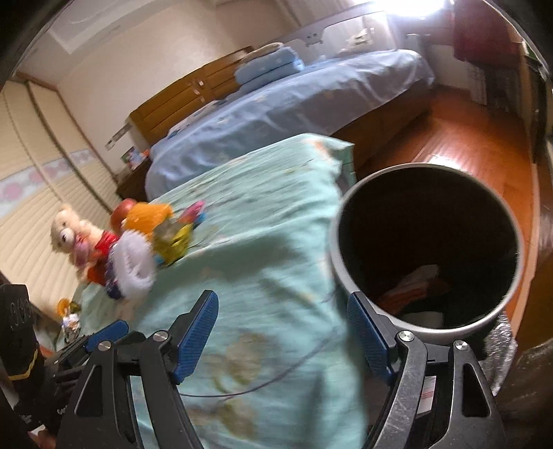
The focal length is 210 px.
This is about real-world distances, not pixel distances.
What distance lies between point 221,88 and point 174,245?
263.0 centimetres

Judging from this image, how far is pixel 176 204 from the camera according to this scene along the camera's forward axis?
0.39 m

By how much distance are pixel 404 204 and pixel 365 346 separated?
0.717ft

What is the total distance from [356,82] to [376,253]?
2.612 ft

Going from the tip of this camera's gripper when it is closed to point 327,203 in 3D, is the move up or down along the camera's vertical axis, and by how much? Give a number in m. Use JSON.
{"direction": "up", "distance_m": 0.073}

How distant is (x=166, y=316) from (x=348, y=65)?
1064 millimetres

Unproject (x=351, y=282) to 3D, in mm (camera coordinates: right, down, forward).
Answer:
(56, 35, 158)

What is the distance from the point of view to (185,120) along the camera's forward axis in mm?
1842

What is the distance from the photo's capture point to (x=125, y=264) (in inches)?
7.80

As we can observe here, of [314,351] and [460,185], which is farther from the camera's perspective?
[460,185]

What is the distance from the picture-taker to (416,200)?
0.763ft

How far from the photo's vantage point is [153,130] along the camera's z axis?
187.0 centimetres

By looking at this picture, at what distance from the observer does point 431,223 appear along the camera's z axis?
237 millimetres

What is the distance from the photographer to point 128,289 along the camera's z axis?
0.670 feet

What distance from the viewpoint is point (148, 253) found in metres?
0.22

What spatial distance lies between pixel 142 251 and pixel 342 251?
224mm

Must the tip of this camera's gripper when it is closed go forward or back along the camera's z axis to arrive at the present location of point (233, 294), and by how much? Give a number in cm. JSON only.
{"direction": "forward", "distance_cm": 5.0}

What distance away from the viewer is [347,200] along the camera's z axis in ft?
0.72

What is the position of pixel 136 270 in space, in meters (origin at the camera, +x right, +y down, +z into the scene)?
(-0.166, 0.038, 0.202)

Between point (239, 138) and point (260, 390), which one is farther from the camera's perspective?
point (239, 138)

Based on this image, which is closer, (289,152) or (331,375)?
(331,375)

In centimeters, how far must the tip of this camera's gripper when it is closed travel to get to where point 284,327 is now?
2.5

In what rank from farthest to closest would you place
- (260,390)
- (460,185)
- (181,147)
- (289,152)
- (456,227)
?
(181,147)
(289,152)
(456,227)
(460,185)
(260,390)

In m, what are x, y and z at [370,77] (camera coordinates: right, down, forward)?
(0.397, -0.706, 0.684)

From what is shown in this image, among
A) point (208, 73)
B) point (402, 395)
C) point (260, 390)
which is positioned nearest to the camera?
point (402, 395)

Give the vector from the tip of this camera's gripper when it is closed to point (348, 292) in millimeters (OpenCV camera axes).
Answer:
(50, 5, 23)

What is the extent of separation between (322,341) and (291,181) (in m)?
0.19
